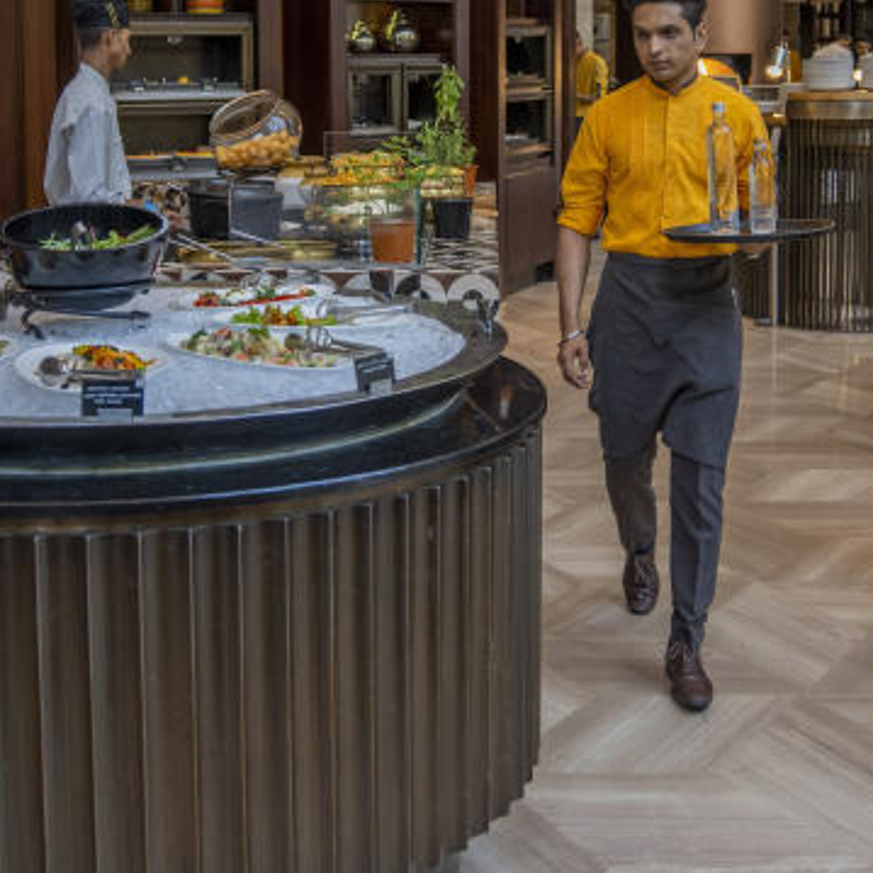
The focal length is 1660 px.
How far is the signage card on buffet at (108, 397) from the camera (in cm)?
212.5
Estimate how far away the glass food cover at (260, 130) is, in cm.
425.8
